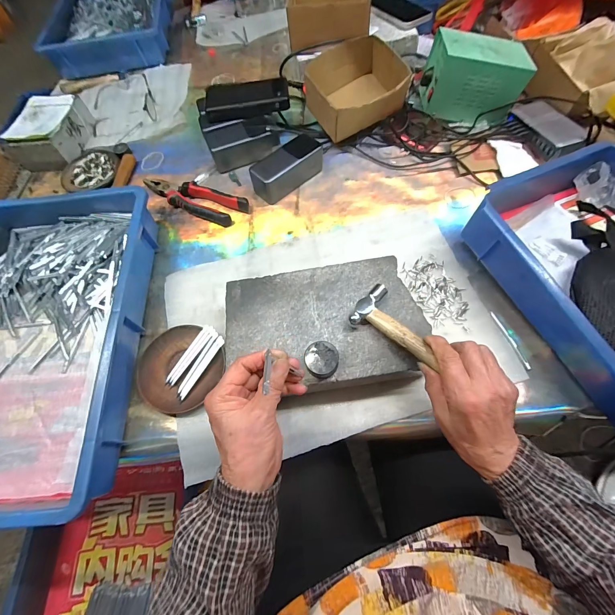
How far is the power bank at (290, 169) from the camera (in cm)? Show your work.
Opposite edges: (254, 190), (321, 146)
Physical size across the view ~ 14.2 cm
Size in the image = sqrt((321 - 254)**2 + (190 - 146)**2) = 80 px
Focal length ~ 300 px
Depth = focal length * physical size / size in the image = 300 * 14.2 / 80 = 53.2 cm
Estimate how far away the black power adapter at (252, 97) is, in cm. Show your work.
Opposite edges: (204, 105), (289, 95)
Physical size across the view ~ 16.0 cm
Size in the image = sqrt((289 - 204)**2 + (105 - 95)**2) = 86 px
Depth = focal length * physical size / size in the image = 300 * 16.0 / 86 = 55.8 cm
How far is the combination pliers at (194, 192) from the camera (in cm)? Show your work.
Opposite edges: (143, 180), (249, 213)
Physical size across the view ~ 19.7 cm
Size in the image = sqrt((249 - 143)**2 + (213 - 180)**2) = 111 px
Depth = focal length * physical size / size in the image = 300 * 19.7 / 111 = 53.2 cm
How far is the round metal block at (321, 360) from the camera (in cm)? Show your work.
Opposite edges: (321, 340), (321, 380)
Physical size across the view ~ 4.5 cm
Size in the image = 380 - 340 = 40 px
Depth = focal length * physical size / size in the image = 300 * 4.5 / 40 = 33.8 cm
